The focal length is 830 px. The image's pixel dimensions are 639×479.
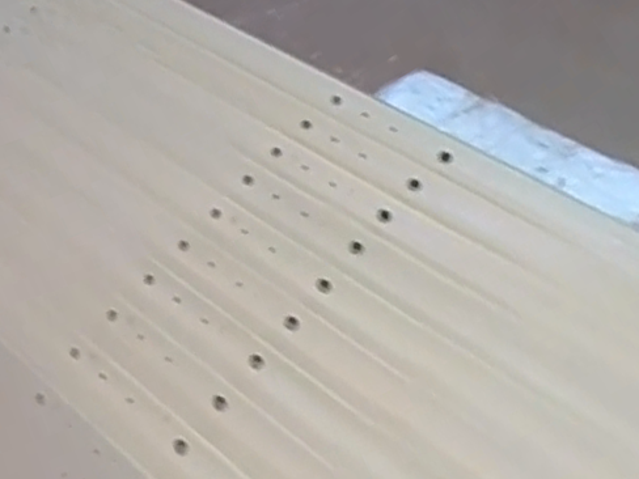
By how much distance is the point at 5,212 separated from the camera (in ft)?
1.29

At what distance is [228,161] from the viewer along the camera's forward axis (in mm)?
396

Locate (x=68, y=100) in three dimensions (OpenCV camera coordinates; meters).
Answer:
(-0.136, -0.075, 0.431)

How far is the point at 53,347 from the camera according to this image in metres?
0.34

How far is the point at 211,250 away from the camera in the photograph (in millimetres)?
372

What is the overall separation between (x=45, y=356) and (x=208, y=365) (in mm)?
70

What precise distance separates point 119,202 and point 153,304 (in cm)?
6.3

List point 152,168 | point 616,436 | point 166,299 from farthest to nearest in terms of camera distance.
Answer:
point 152,168 > point 166,299 > point 616,436

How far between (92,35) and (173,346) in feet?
0.69

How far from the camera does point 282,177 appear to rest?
391 mm

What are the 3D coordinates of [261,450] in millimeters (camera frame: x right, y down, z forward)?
(-23, 80, 321)

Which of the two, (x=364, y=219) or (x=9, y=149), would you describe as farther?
(x=9, y=149)

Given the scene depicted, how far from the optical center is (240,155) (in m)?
0.40

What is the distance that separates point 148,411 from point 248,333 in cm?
5.2

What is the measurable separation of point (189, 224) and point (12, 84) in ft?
0.50

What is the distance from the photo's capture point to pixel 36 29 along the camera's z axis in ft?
1.52

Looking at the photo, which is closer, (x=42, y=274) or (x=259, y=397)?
(x=259, y=397)

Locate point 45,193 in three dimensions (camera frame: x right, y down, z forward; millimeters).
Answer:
(-137, -23, 397)

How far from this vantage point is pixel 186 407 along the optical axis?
0.33 m

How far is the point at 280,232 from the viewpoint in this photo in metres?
0.37

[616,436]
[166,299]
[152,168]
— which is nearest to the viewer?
[616,436]

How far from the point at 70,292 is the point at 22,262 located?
0.03m
